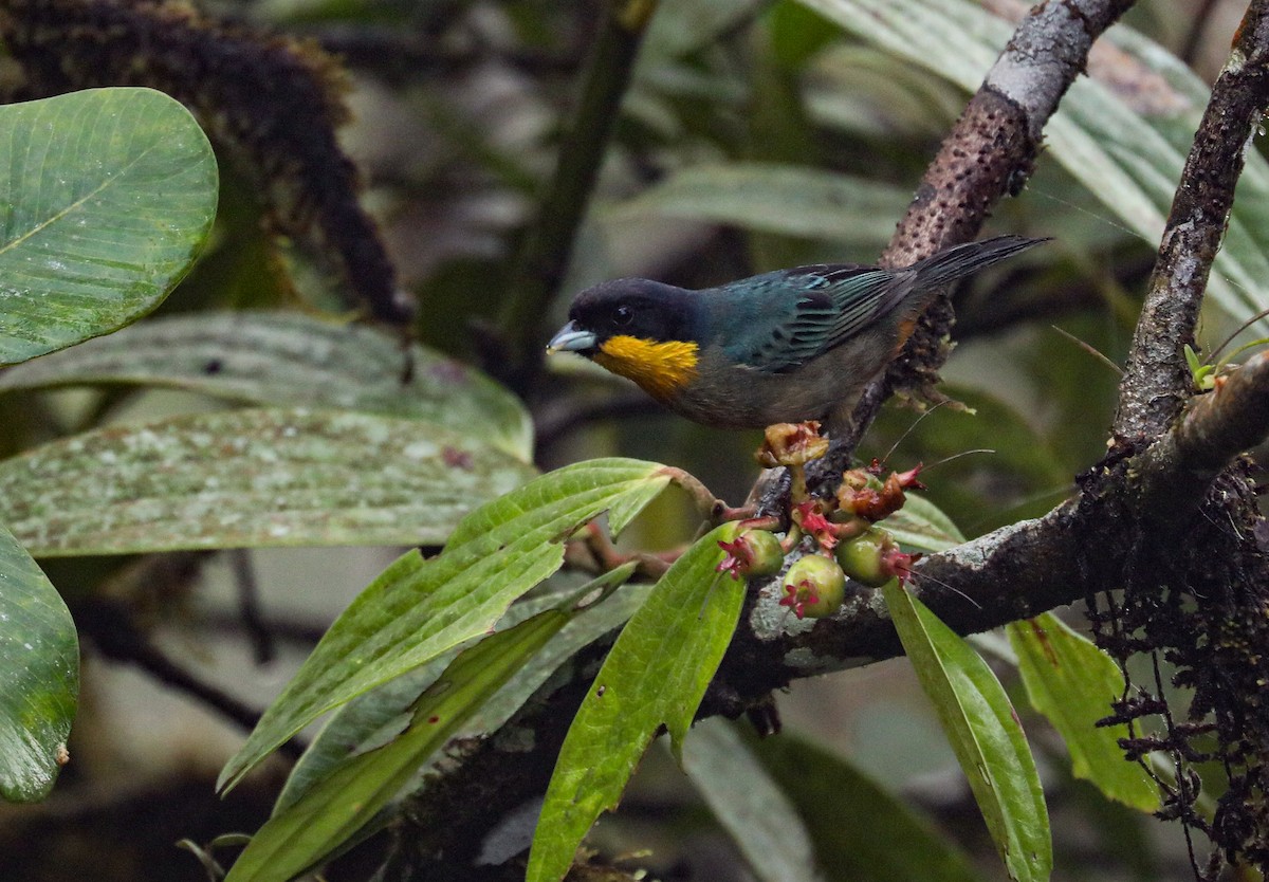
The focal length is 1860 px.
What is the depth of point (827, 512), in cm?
39.8
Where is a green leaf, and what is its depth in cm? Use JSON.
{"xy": [449, 592], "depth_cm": 41.3}
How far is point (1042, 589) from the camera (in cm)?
40.0
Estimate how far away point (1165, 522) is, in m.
0.386
